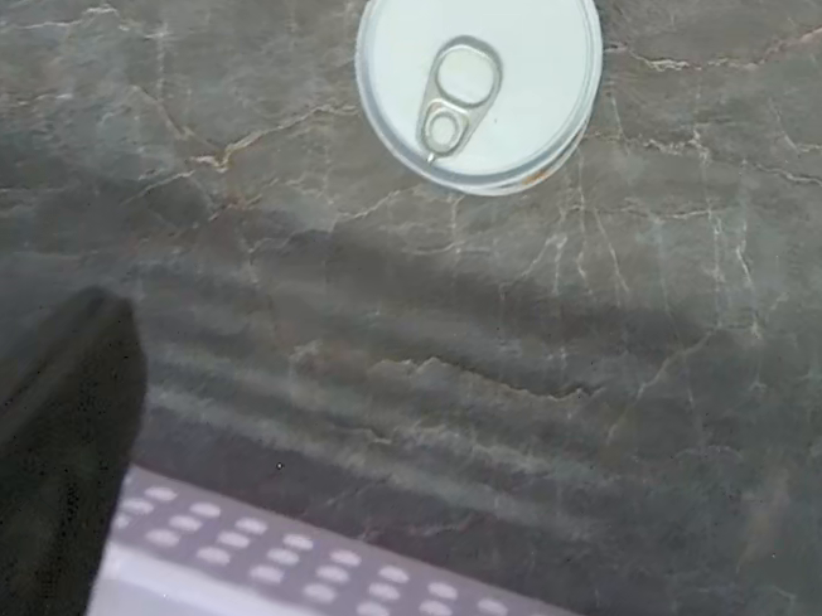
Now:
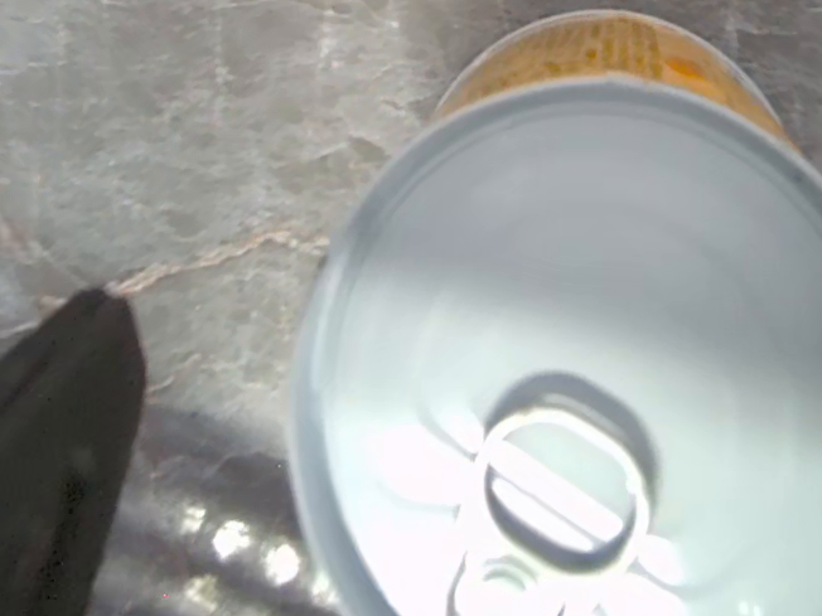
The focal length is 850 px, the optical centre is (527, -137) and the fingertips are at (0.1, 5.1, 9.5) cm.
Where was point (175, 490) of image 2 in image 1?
[262, 258]
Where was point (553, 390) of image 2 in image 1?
[462, 43]
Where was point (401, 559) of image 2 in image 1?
[401, 120]
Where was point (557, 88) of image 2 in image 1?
out of view
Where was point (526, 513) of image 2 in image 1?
[450, 90]
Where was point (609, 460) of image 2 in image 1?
[483, 68]
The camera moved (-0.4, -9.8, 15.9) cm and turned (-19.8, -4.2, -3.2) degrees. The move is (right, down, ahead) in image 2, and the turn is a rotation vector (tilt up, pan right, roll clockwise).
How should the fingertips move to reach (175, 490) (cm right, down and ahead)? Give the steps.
Same point in image 1: (262, 258)
Lens distortion: small
With the camera's turn undone = (262, 258) rotated by (19.8, 4.2, 3.2) degrees = (338, -77)
Parallax in y = -77 - 490 = -567 px
Pixels from centre = -77 - (-137) = 60 px
Depth = (focal length · move down - pixels from centre · move ahead) / parallax = (850 · (-9.8) - 60 · 15.9) / (-567) = (-8330 - 954) / (-567) = -9284 / (-567) = 16.4 cm
Right of the camera ≈ -6.8 cm
Down from the camera ≈ 11.3 cm
From the fingertips = (right, down, depth) - fingertips = (-6.8, 11.3, 16.4) - (0.1, 5.1, 9.5) = (-6.9, 6.2, 6.9) cm
Between the fingers? no
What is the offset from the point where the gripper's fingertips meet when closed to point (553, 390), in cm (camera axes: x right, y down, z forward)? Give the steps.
Same point in image 1: (462, 43)
Lens distortion: small
With the camera's turn undone = (462, 43) rotated by (19.8, 4.2, 3.2) degrees = (524, -256)
Parallax in y = -256 - 390 = -646 px
Pixels from centre = -256 - (-137) = -119 px
Depth = (focal length · move down - pixels from centre · move ahead) / parallax = (850 · (-9.8) - (-119) · 15.9) / (-646) = (-8330 - (-1892.1)) / (-646) = -6437.9 / (-646) = 10.0 cm
Right of the camera ≈ 0.3 cm
Down from the camera ≈ 5.8 cm
From the fingertips = (right, down, depth) - fingertips = (0.3, 5.8, 10.0) - (0.1, 5.1, 9.5) = (0.2, 0.7, 0.5) cm
Between the fingers? yes
